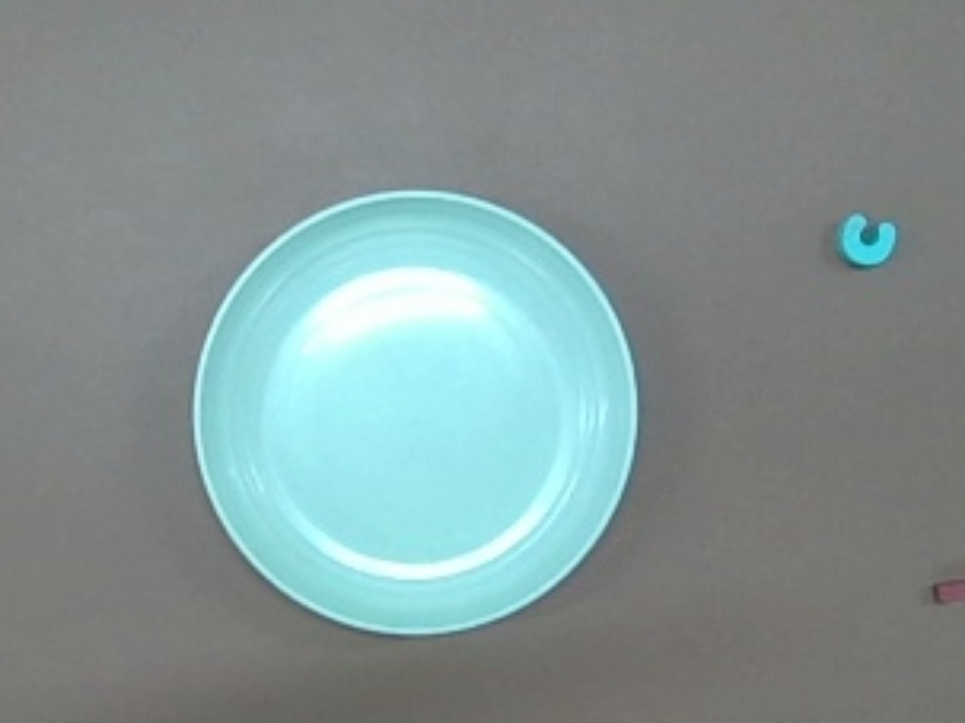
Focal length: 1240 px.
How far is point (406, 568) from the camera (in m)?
0.574
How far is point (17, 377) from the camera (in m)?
0.569
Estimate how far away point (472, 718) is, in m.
0.591
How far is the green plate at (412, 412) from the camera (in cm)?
55.2
